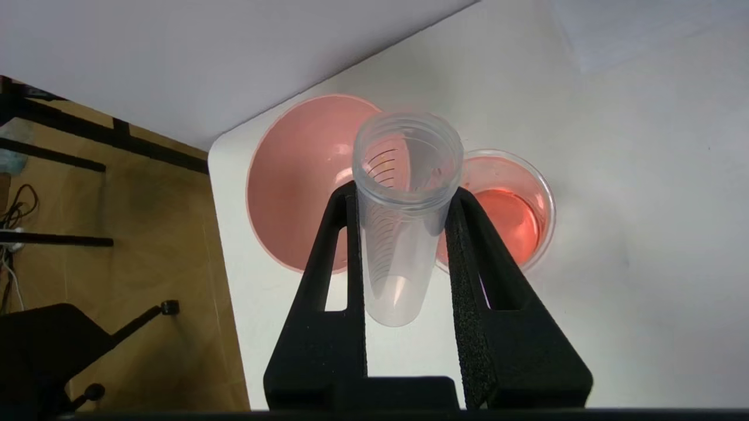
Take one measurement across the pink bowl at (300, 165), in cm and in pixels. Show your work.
True size ≈ 14.2 cm
Edge pixels: (261, 244), (341, 94)
Size in the image = √((341 - 261)² + (244 - 94)²) = 170 px
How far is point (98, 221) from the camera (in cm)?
166.8
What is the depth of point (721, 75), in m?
0.275
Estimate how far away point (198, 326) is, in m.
1.367
